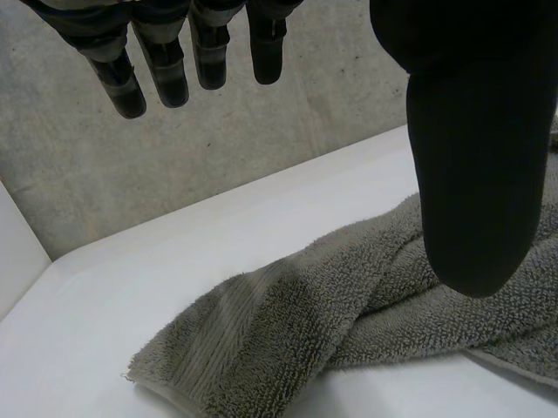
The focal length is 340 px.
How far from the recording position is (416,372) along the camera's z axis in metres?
0.200

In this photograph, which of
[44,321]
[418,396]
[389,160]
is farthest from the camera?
[389,160]

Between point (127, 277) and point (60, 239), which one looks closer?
point (127, 277)

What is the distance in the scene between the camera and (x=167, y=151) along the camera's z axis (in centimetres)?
66.0

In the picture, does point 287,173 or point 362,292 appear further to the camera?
point 287,173

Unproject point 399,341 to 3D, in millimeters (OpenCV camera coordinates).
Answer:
(73, 79, 207)

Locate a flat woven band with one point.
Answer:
(219, 323)

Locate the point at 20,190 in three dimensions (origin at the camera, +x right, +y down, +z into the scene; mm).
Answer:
(-468, -39, 612)

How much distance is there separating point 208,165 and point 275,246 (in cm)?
30.7

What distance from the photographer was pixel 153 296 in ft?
1.376

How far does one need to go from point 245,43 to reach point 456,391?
63.8 cm

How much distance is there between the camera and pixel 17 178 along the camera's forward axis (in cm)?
60.6

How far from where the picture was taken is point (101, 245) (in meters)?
0.629

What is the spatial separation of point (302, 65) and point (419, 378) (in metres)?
0.622

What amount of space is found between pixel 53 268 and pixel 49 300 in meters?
0.135

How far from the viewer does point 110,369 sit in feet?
1.042

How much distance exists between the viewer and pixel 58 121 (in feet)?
1.965

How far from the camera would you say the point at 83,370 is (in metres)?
0.327
